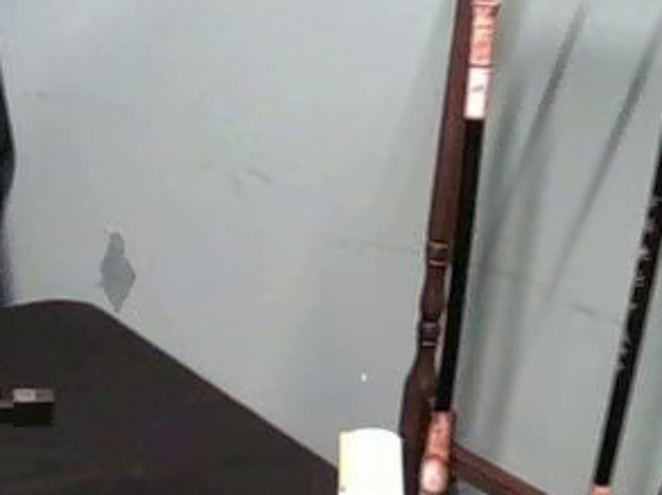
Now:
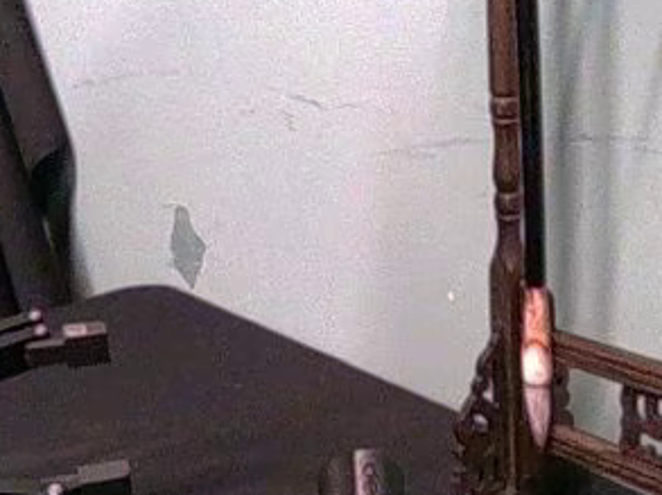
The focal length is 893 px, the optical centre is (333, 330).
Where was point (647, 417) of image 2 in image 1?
out of view
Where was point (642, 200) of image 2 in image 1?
[544, 338]
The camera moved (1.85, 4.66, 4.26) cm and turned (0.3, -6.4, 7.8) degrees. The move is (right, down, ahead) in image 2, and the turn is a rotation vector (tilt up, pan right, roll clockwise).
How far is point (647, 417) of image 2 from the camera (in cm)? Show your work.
In image 1: out of view, so can't triangulate
Estimated depth: about 35.7 cm
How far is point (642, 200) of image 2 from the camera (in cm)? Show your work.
In image 1: (544, 338)
Lens distortion: small
Corrected for the turn = (544, 338) rotated by (-0.3, 6.4, -7.8) degrees = (652, 306)
Parallax in y = 306 - 200 = 106 px
Pixels from centre = 306 - 330 = -24 px
Depth = (focal length * move down - pixels from centre * move ahead) / parallax = (893 * 4.66 - (-24) * 4.26) / 106 = (4161.38 - (-102.24)) / 106 = 4263.62 / 106 = 40.2 cm
